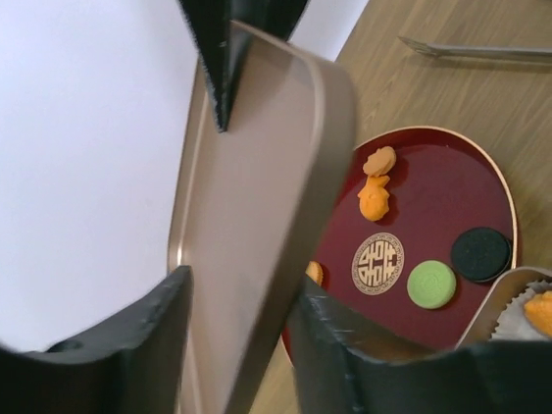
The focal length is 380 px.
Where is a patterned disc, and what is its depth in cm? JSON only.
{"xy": [377, 264], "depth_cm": 41.7}
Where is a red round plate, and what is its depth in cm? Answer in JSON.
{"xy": [454, 186], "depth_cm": 36.9}
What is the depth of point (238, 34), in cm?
18.7
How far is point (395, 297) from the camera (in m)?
0.38
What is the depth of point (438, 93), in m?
0.43
